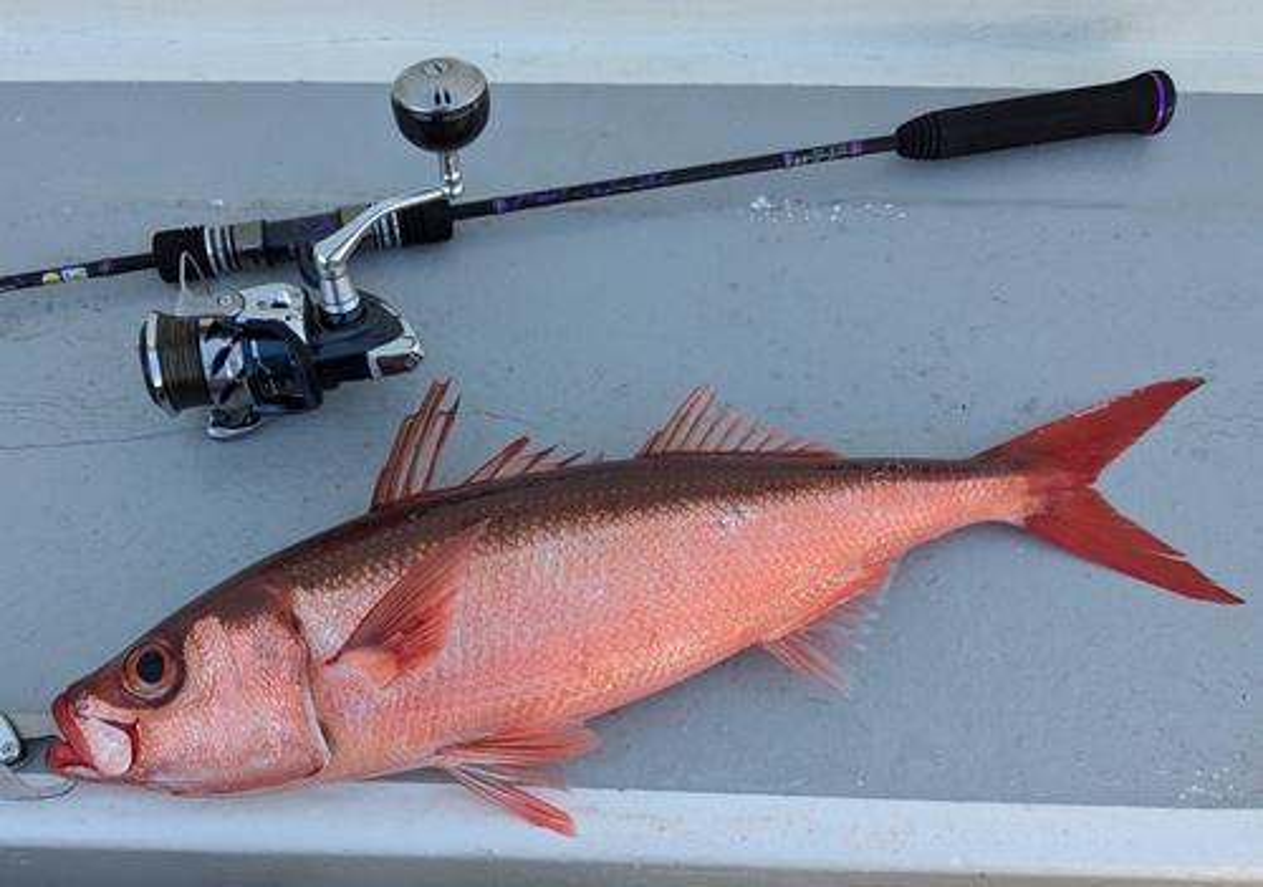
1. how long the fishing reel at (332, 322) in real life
Best guess, 6.6 inches.
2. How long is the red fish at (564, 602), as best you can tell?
Around 16.0 inches, longest side.
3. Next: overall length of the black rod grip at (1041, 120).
Looks like 5.0 inches.
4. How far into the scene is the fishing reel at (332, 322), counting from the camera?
22.4 inches from the camera.
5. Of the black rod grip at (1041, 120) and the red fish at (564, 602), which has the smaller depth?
The red fish sits closer.
